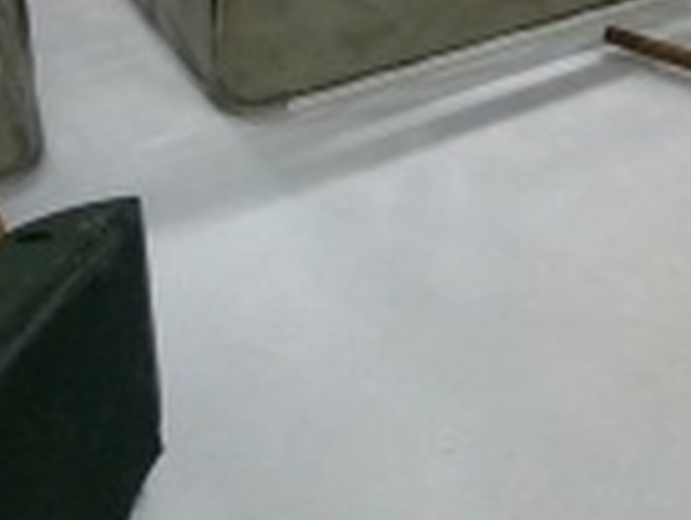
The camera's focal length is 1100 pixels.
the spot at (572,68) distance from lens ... 26.8 cm
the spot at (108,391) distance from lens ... 9.0 cm
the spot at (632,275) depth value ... 21.8 cm
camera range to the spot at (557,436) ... 18.9 cm
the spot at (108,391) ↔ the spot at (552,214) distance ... 15.4 cm
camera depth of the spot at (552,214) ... 22.9 cm
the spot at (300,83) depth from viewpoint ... 24.4 cm
